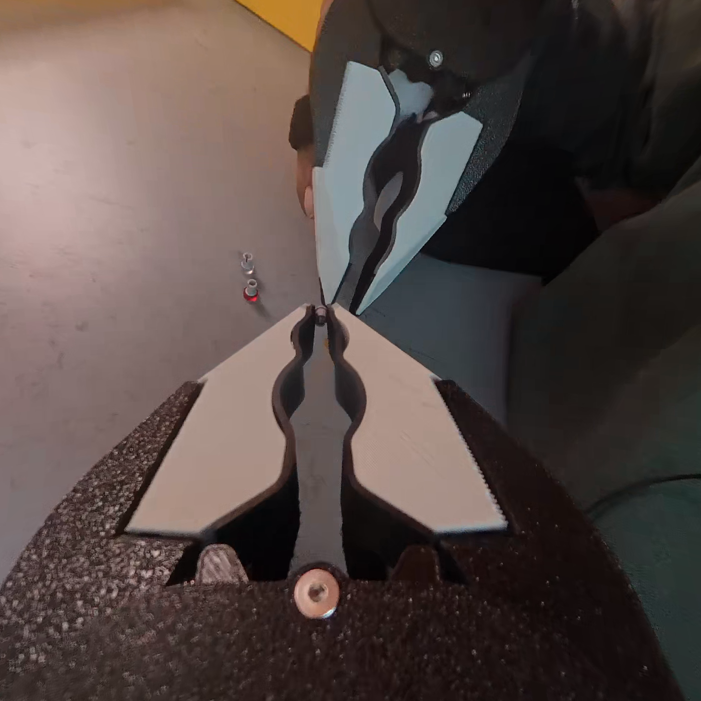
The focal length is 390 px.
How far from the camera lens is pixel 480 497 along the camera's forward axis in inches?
2.79

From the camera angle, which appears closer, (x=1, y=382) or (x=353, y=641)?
(x=353, y=641)

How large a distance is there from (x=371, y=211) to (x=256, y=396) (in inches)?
8.34

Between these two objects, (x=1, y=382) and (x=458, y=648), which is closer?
(x=458, y=648)

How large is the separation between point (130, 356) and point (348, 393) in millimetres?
122

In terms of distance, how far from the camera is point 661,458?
166 mm

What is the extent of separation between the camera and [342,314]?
126 mm

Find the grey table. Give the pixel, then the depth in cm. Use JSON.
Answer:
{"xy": [91, 336], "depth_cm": 17.1}

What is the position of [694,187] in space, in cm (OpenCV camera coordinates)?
(18.6, -8.9, 22.2)

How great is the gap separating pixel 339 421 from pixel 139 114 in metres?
0.232

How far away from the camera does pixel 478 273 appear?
27.6 cm

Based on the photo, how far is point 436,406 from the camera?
0.091m

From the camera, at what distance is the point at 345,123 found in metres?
0.160

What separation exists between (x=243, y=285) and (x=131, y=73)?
18.2 centimetres

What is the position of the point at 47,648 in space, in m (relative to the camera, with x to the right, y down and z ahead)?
(-0.039, 0.038, 0.048)

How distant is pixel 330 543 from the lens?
167 millimetres

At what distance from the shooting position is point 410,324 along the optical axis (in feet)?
0.774

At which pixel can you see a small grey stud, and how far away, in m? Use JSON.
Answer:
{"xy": [247, 261], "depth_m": 0.210}

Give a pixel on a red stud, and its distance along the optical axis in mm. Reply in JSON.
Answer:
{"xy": [250, 291], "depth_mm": 203}
